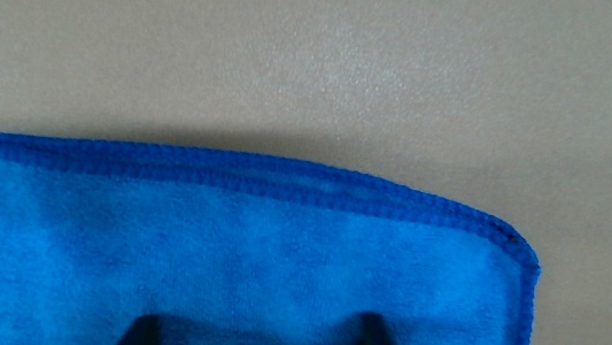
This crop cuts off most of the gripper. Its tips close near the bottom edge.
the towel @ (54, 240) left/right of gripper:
left
